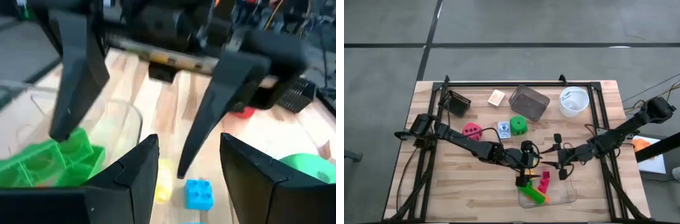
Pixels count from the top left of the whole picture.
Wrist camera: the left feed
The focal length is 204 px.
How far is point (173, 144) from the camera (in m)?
0.345
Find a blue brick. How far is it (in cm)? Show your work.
Position in the image: (198, 193)
Edge pixels: (184, 194), (213, 194)
Apparent size = 213 - 184 = 29 px
Real size ≈ 3.7 cm
Distance from the camera = focal length * real size / apparent size = 204 * 3.7 / 29 = 26.0 cm
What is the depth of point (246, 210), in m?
0.076
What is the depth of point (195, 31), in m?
0.139
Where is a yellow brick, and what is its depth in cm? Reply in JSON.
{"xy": [162, 180], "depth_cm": 28.5}
